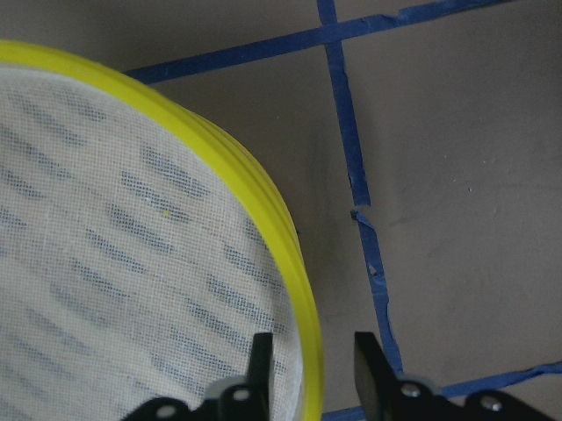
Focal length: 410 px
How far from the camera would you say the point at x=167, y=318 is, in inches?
7 in
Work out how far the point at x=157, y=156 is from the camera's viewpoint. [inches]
6 in
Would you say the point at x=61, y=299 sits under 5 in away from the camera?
No
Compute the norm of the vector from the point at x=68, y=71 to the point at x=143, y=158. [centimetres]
4 cm
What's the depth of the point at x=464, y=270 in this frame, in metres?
0.26 m
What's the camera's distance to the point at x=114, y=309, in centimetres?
17 cm
